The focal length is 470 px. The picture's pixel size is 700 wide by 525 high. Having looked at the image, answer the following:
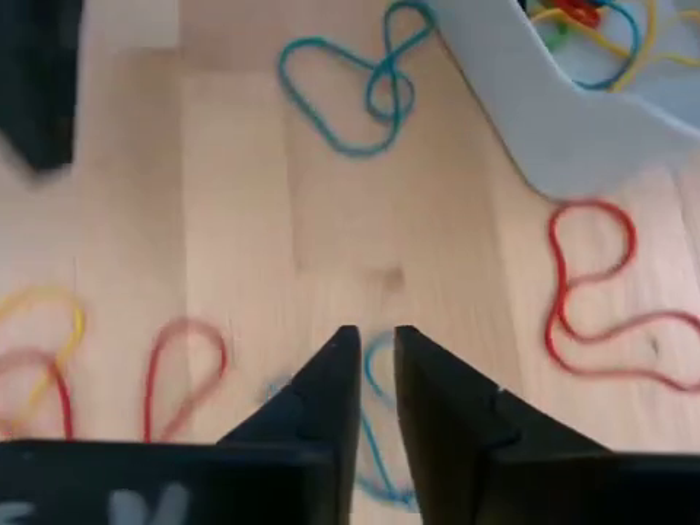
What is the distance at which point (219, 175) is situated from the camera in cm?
21.0

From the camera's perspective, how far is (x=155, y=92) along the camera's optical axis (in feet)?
0.706

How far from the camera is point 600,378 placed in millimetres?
213

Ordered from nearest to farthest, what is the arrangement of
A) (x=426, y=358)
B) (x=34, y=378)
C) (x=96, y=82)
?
1. (x=426, y=358)
2. (x=34, y=378)
3. (x=96, y=82)

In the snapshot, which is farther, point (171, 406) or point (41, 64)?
point (171, 406)

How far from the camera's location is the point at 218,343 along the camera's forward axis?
19.4 cm

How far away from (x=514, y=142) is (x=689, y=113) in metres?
0.103

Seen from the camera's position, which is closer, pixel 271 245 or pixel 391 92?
pixel 271 245

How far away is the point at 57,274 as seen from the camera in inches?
7.52

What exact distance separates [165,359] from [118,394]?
0.023m

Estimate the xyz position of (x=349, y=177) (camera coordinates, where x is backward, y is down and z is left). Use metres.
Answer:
(-0.219, -0.039, 0.001)

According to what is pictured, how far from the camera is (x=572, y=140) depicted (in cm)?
18.8

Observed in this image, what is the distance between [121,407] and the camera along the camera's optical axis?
183 millimetres

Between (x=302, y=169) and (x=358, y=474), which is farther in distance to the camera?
(x=302, y=169)

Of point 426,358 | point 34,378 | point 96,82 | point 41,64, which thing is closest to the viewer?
point 426,358

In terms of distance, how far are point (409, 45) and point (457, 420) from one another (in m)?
0.215

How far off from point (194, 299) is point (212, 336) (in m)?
0.017

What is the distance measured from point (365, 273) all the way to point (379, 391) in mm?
51

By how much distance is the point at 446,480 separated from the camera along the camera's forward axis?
0.238ft

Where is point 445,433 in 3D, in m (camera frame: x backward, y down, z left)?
(-0.073, 0.026, -0.014)

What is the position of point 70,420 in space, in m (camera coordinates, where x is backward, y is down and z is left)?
(-0.179, 0.063, 0.111)

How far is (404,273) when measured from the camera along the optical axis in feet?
0.694

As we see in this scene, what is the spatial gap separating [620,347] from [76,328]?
236 millimetres
